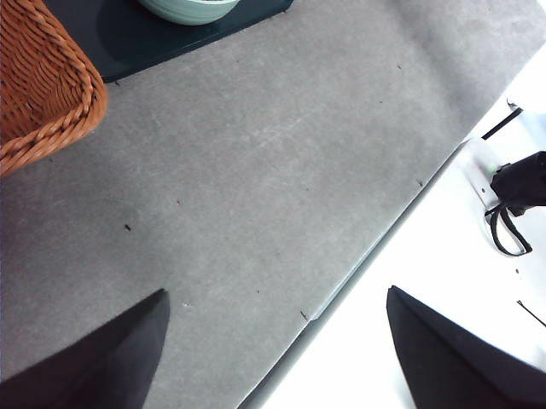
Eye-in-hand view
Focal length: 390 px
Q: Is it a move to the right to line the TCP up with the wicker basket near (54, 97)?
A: no
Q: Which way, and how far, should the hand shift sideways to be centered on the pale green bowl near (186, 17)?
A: left by 7.8 centimetres
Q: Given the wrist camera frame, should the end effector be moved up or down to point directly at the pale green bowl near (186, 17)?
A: up
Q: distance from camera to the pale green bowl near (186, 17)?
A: 32.3 centimetres
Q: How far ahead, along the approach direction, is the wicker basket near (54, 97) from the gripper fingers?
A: 16.2 centimetres
